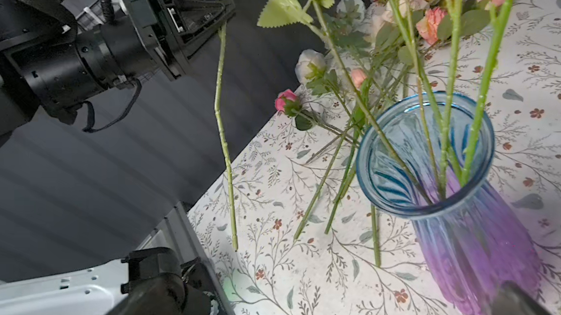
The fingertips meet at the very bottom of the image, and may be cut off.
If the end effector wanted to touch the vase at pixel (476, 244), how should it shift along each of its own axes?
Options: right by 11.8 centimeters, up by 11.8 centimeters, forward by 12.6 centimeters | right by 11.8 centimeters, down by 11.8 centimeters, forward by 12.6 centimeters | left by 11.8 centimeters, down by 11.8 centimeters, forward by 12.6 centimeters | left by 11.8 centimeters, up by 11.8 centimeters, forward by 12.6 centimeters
right by 11.8 centimeters, down by 11.8 centimeters, forward by 12.6 centimeters
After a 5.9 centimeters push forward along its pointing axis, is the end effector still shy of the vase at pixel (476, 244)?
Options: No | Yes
Yes
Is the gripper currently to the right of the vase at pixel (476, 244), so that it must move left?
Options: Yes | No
No
